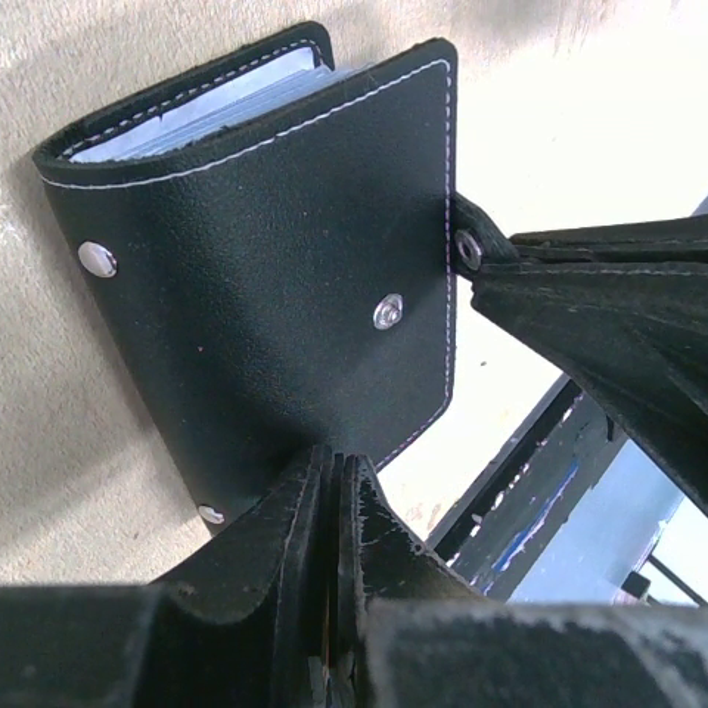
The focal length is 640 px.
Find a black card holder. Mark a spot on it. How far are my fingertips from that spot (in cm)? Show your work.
Where the fingertips would meet: at (334, 462), depth ~ 14.8 cm
Black card holder: at (269, 229), depth ~ 11.1 cm
Forward = object depth - fingertip depth = 11.1 - 14.8 = -3.7 cm
Right of the fingertips ~ -1.0 cm
Down from the fingertips ~ -4.7 cm
Distance = sqrt(forward**2 + right**2 + down**2) = sqrt((-3.7)**2 + (-1.0)**2 + (-4.7)**2) = 6.1 cm
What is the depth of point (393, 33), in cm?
15.1
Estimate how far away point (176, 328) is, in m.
0.11
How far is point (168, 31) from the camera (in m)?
0.11
